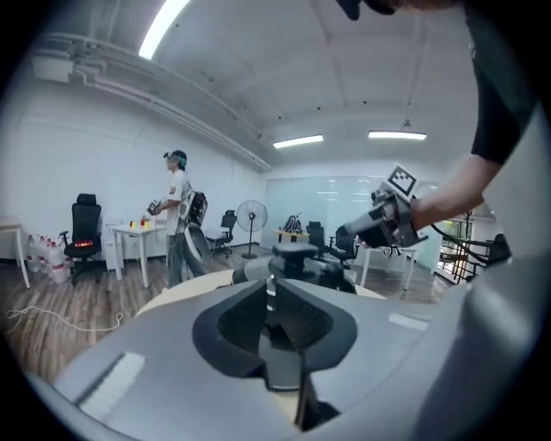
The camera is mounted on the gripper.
[request] Give the depth of the spot at [374, 157] relative to the camera.
Options: 606 cm | 298 cm
[reply] 298 cm
[request] distance camera the spot at [228, 207]
Options: 213 cm | 371 cm
[reply] 371 cm
[request] How far away does the spot at [334, 234] sit from the point where this was shot?
Options: 168 cm | 770 cm | 1649 cm | 359 cm
[reply] 359 cm
[request] Does the gap between the lens and the spot at [337, 247] exceed 200 cm?
Options: Yes | No
[reply] Yes
